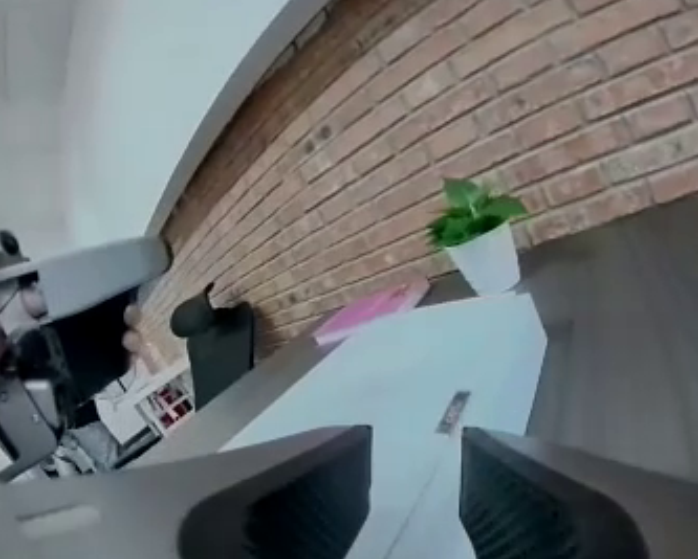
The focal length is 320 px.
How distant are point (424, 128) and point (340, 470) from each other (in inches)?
24.99

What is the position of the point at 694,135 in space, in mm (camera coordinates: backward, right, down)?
(-284, 528, -233)

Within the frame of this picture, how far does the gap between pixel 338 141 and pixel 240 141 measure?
40.6 cm

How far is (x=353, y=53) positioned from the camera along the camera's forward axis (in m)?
0.613

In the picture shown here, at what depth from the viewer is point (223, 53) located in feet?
2.196

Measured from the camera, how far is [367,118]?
65.8 cm

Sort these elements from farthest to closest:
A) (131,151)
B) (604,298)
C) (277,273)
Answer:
1. (131,151)
2. (277,273)
3. (604,298)

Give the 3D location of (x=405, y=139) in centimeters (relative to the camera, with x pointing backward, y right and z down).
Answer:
(-62.2, 11.2, -29.7)

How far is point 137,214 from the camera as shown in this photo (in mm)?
1421

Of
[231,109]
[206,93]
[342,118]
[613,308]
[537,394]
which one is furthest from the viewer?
[231,109]

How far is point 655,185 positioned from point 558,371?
16.63 inches

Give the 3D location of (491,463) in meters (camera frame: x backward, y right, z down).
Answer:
(-0.080, 0.040, 0.056)

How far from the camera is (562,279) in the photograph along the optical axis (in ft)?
1.181

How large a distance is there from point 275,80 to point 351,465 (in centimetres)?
92.3

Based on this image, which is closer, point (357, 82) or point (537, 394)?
point (537, 394)

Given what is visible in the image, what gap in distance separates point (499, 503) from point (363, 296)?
813 mm

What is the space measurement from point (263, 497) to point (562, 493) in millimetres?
68

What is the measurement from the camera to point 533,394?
0.216m

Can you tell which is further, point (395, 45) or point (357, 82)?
point (357, 82)

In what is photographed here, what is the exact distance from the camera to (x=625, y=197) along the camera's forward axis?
15.68 inches

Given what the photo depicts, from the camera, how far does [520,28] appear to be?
397mm

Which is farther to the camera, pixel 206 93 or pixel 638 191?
pixel 206 93

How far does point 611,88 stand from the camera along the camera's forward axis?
348mm
